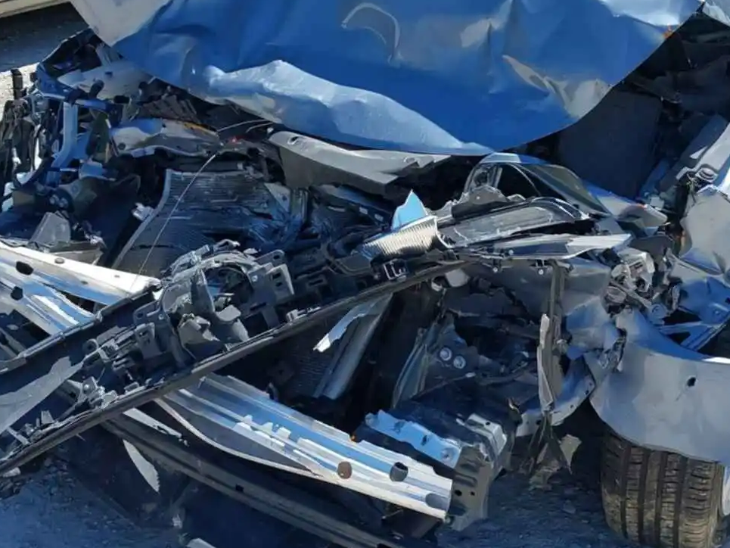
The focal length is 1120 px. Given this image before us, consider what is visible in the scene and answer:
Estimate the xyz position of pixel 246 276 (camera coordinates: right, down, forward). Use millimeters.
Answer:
(-262, 5, 2492)

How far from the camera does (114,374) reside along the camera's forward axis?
8.03 ft

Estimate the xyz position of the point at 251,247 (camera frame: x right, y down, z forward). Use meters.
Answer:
(-0.28, -0.07, 2.81)

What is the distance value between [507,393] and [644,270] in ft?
1.35

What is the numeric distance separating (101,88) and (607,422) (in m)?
1.78

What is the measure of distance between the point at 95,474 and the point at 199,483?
0.31 meters

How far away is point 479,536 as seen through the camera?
10.2ft

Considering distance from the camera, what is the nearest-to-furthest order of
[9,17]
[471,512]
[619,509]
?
[471,512], [619,509], [9,17]

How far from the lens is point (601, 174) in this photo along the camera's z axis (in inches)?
110

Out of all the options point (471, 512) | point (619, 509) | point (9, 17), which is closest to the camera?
point (471, 512)

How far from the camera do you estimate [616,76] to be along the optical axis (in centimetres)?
252

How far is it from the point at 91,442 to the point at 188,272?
0.62 metres

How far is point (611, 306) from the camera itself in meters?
2.48

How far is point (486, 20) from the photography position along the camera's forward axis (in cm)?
272

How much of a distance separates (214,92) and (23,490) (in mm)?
1285

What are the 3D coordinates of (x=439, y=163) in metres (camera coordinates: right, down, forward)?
(0.17, -0.26, 2.63)

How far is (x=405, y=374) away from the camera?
8.59 ft

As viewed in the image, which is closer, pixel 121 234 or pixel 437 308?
pixel 437 308

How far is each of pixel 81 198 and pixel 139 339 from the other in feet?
3.17

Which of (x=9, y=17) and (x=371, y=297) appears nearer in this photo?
(x=371, y=297)

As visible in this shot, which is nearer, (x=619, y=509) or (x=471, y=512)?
(x=471, y=512)

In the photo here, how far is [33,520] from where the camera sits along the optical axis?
124 inches

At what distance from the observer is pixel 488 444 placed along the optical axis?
7.92ft
